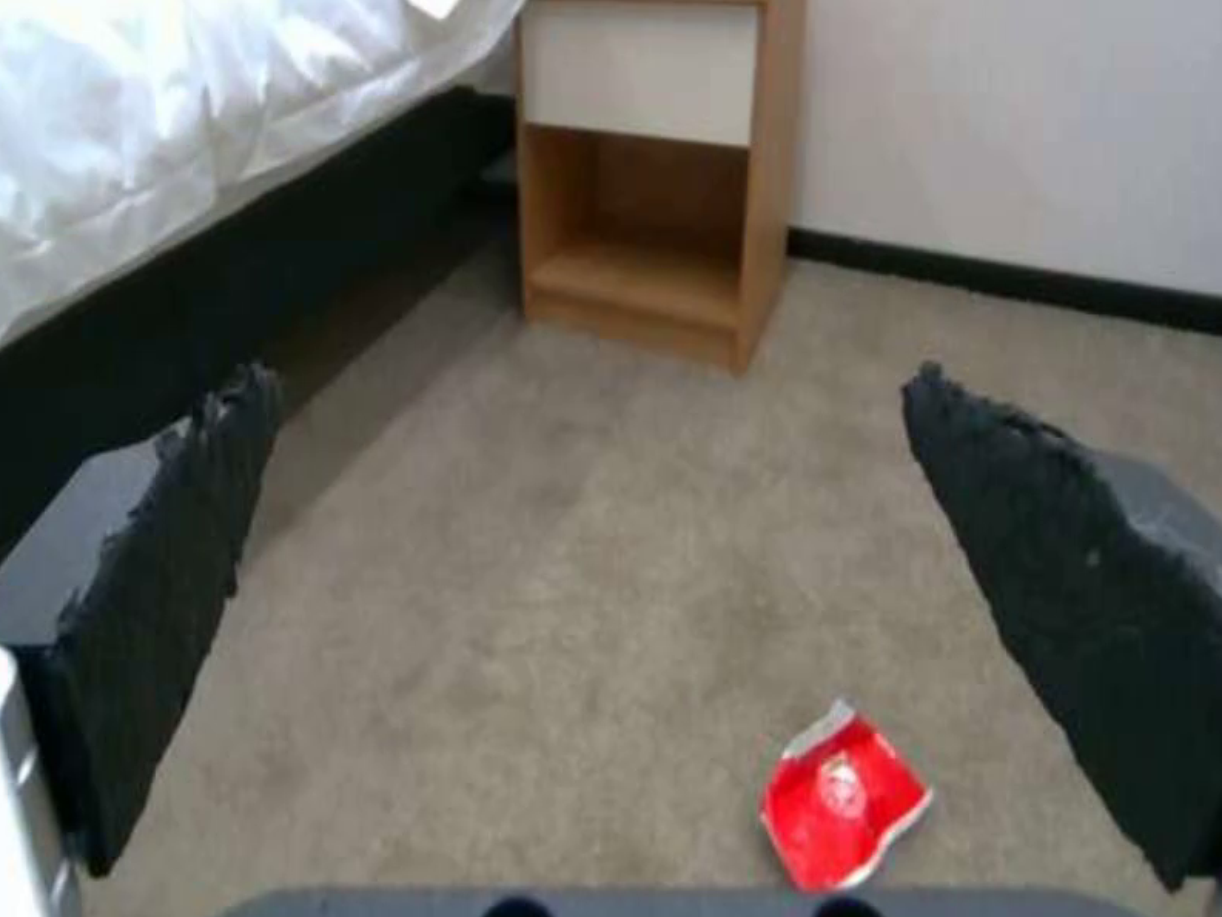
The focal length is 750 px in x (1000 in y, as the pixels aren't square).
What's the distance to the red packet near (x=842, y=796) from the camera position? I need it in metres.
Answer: Approximately 0.640 metres
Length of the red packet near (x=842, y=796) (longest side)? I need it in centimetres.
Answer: Approximately 14.3 centimetres
